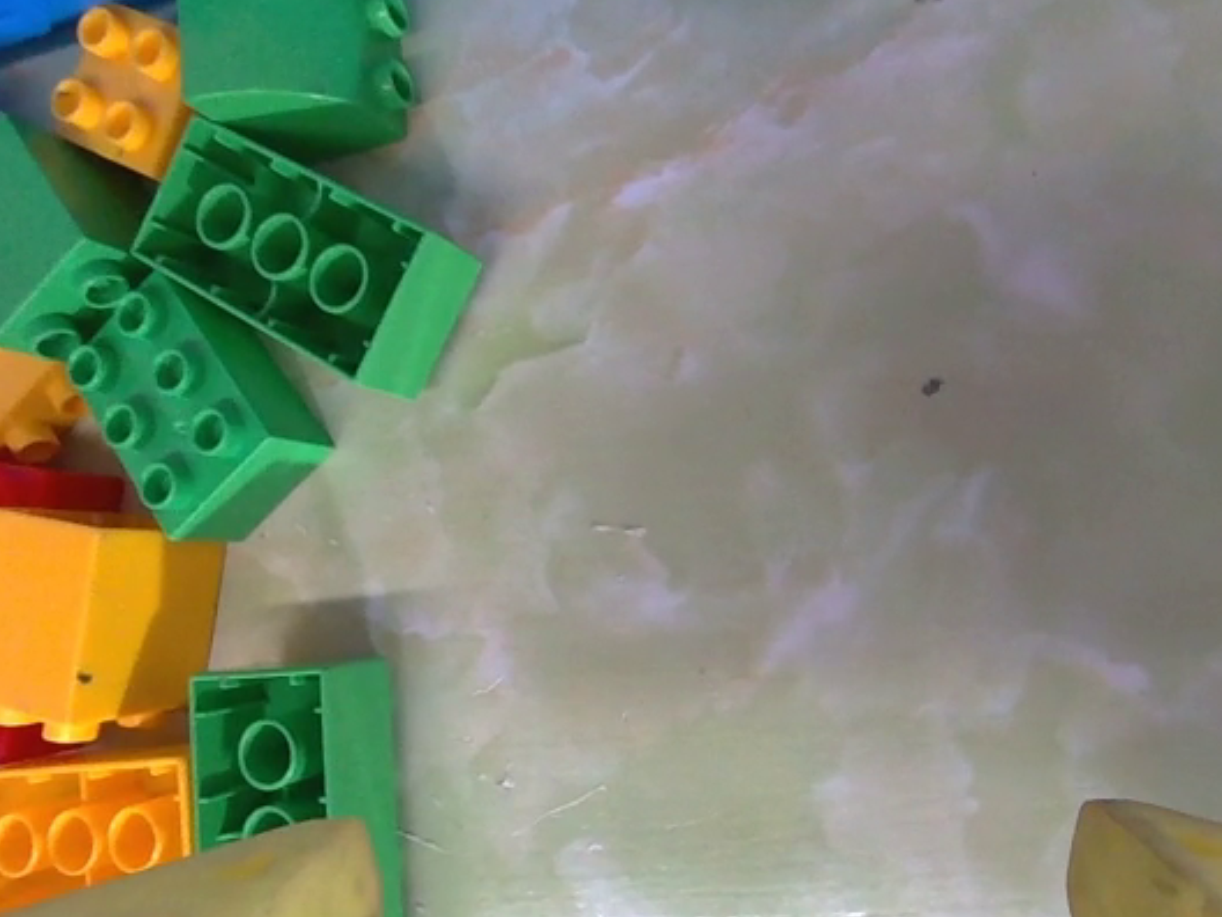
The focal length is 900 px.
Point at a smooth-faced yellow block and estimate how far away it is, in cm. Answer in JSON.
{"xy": [89, 614], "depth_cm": 16.8}
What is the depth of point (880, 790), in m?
0.157
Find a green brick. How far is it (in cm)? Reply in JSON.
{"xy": [290, 31], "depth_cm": 17.2}
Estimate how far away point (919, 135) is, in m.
0.161
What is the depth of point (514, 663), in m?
0.178
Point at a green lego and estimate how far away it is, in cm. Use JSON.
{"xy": [332, 274], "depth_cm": 17.2}
